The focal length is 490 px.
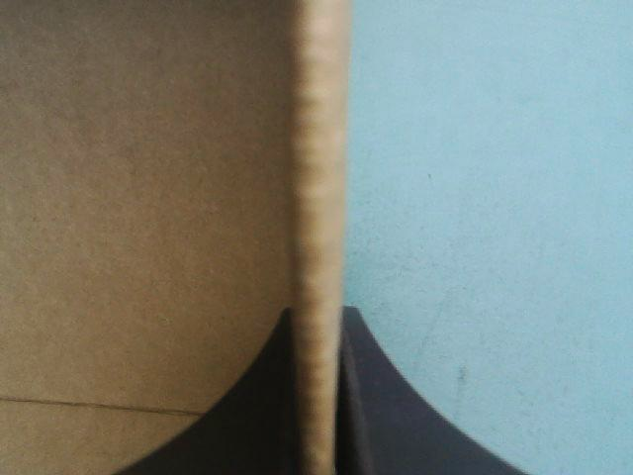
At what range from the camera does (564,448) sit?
32.2 cm

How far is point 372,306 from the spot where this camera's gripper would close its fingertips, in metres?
0.240

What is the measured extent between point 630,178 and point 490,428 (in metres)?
0.215

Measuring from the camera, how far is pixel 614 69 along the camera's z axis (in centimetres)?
40.5

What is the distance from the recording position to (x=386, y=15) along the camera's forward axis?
1.418 ft

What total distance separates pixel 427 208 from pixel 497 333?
0.337 ft

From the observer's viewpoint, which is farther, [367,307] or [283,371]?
[367,307]

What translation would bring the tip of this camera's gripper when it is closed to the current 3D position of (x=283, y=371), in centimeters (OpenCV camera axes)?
(-0.7, -0.4, -3.4)

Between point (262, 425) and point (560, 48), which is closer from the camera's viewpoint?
point (262, 425)

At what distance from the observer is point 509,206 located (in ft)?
1.225

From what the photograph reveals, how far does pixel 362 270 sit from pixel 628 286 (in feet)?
0.618

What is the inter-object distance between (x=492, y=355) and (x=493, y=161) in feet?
0.482

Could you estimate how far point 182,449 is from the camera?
0.216ft

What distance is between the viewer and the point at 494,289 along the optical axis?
0.355 meters

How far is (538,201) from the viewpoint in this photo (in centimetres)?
37.3

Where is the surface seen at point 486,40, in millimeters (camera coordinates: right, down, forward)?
(145, -149, 420)

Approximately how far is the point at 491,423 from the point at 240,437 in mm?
311

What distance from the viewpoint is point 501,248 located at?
1.194 feet

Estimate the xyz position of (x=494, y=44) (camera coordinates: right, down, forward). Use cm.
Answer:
(15.1, -14.5, 41.8)

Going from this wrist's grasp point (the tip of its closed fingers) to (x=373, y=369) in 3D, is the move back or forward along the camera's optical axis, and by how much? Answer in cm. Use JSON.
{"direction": "back", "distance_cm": 3.2}

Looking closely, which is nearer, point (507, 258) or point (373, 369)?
point (373, 369)

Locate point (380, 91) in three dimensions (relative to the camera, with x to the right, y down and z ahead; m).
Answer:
(0.054, -0.103, 0.409)

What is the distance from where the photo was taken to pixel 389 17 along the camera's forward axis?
0.431 metres

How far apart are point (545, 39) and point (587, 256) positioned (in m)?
0.189

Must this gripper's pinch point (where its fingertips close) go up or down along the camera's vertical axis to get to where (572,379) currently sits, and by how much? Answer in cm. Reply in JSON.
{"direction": "down", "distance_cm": 8.0}
